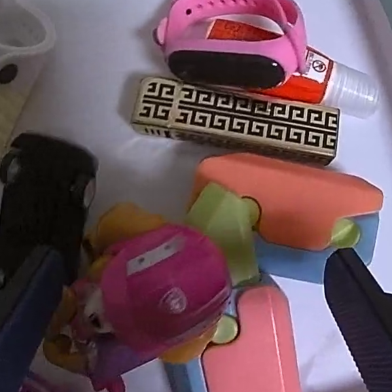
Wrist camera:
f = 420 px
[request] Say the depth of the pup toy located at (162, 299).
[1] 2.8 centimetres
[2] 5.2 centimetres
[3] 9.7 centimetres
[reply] 3
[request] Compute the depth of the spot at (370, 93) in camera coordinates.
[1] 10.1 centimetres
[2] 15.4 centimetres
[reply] 2
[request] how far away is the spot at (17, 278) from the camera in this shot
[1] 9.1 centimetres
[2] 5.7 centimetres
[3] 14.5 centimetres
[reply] 1
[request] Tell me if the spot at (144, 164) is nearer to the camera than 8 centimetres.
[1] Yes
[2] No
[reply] 2
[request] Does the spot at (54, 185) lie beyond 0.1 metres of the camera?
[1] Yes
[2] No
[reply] 1
